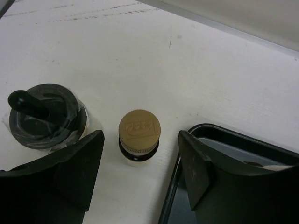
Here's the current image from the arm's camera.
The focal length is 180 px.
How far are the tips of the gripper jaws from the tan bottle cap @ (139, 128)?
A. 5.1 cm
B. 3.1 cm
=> B
